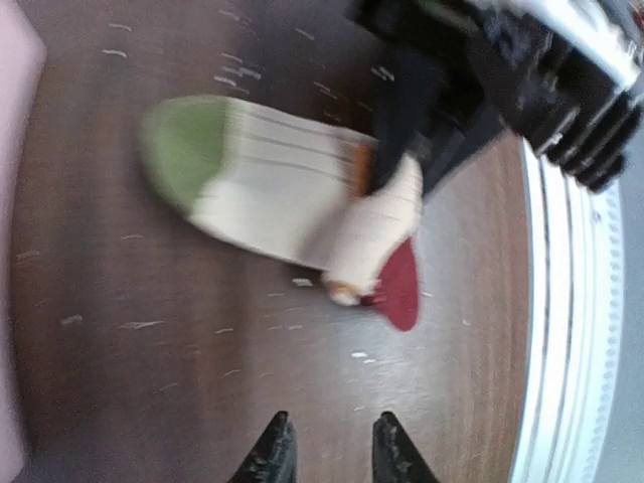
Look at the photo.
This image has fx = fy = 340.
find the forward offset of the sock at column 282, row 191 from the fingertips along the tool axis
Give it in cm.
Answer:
10.5
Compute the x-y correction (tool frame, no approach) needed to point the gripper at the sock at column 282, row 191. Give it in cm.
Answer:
left: 2.7, up: 4.4
